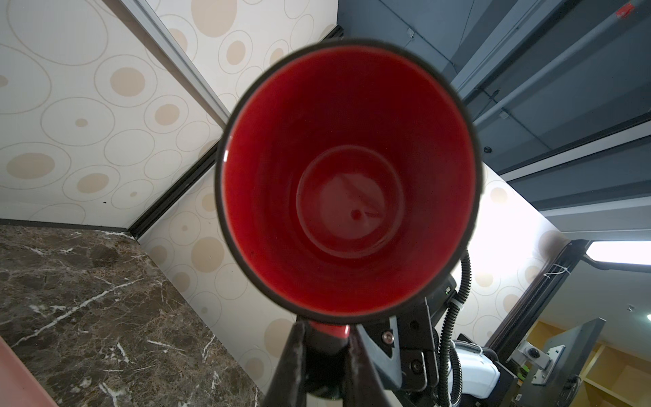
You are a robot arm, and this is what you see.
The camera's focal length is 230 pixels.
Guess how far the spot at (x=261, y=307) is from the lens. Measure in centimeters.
70.2 centimeters

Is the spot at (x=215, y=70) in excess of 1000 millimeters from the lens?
no

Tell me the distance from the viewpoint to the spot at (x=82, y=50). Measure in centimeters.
36.5 centimeters

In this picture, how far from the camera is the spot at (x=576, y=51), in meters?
1.351 meters

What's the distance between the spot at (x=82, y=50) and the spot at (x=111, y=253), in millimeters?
405 millimeters

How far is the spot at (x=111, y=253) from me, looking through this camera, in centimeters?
54.6 centimeters

